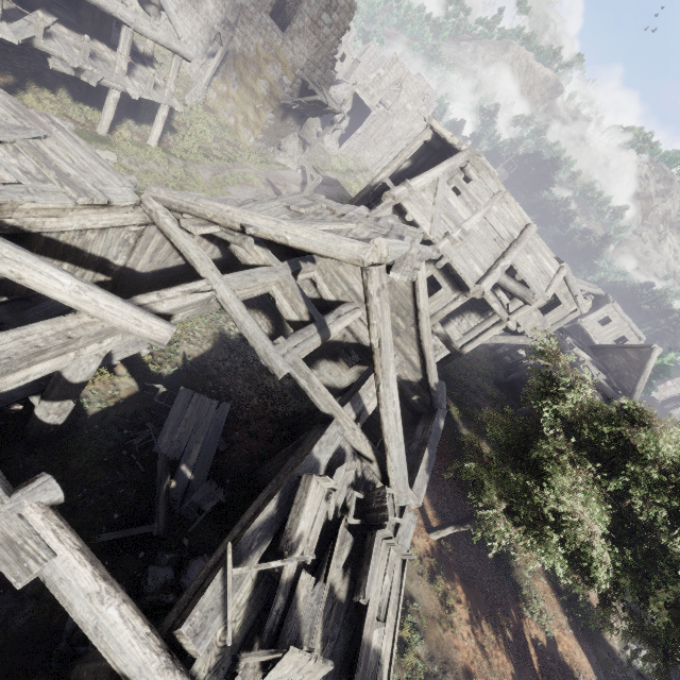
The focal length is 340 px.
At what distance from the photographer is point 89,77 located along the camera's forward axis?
13.6m

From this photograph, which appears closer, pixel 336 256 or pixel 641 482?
pixel 336 256

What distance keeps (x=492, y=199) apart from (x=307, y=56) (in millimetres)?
17015

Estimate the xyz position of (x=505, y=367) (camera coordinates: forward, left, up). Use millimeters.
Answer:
(30812, -14973, -2455)

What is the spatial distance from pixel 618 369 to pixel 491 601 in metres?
18.9

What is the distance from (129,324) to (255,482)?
20.0 ft

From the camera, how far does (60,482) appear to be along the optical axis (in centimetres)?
711

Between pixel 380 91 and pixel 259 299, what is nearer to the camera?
pixel 259 299

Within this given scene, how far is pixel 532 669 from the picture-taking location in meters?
10.1

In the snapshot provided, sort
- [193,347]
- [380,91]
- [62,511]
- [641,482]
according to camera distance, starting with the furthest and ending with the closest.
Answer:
[380,91] → [193,347] → [641,482] → [62,511]

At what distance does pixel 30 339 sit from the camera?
4.35 m

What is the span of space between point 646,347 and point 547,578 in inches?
660

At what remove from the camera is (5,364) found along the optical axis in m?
4.09

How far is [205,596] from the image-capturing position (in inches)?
161

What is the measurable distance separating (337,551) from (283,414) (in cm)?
713

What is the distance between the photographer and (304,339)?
8297 mm

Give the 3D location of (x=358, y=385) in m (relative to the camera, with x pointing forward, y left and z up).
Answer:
(9.41, -0.51, -1.25)

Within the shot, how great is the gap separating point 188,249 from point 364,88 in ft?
141

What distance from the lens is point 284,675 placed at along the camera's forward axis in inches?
155

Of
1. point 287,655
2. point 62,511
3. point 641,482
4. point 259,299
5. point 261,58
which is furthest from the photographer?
point 261,58

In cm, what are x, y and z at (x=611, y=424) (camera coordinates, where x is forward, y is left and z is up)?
(794, -634, -197)

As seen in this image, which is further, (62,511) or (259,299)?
(259,299)

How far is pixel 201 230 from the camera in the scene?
21.8 ft
